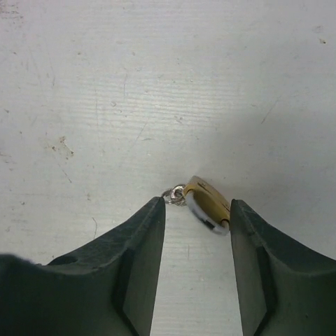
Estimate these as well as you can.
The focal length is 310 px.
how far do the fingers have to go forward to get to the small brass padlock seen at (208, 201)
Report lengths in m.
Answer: Something like 0.026 m.
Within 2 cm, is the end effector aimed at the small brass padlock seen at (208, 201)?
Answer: no
